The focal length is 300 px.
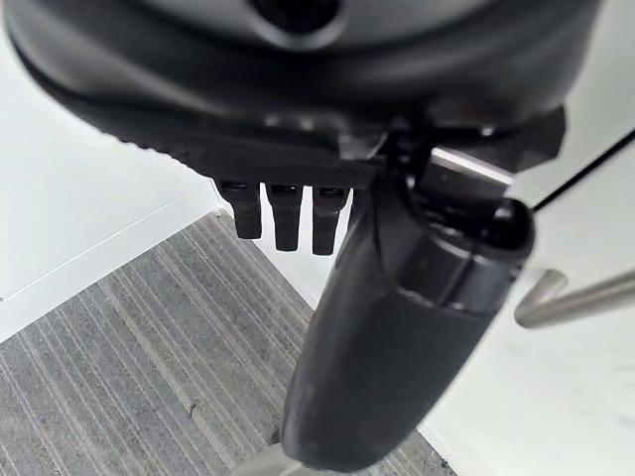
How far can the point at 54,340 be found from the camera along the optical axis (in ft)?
2.044

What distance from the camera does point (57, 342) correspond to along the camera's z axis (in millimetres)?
622

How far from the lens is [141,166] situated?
521 millimetres

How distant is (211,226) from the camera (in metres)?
0.747

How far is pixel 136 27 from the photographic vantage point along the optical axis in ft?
0.129

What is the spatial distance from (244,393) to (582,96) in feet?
2.223

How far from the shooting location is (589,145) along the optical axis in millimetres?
118

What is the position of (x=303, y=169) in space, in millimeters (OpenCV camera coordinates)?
(-8, -22, 83)

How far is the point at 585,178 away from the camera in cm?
12.6

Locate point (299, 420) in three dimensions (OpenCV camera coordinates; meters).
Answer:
(-0.009, 0.047, 0.083)

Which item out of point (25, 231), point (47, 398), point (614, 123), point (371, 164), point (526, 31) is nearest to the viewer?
point (526, 31)

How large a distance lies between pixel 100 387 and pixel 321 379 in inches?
29.16

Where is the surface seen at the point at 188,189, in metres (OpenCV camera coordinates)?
(-0.307, -0.127, 0.648)

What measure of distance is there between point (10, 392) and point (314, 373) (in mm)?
843

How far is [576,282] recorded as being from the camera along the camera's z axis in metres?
0.154

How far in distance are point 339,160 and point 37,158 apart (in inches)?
20.58

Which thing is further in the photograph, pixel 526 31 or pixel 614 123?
pixel 614 123

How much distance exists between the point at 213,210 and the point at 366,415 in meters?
0.769

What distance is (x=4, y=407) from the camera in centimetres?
56.7

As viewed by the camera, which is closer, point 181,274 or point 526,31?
point 526,31

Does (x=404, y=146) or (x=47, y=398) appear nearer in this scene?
(x=404, y=146)

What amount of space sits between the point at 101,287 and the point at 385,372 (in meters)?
0.806

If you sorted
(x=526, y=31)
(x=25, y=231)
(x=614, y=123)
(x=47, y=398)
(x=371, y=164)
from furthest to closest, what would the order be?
(x=47, y=398), (x=25, y=231), (x=614, y=123), (x=371, y=164), (x=526, y=31)
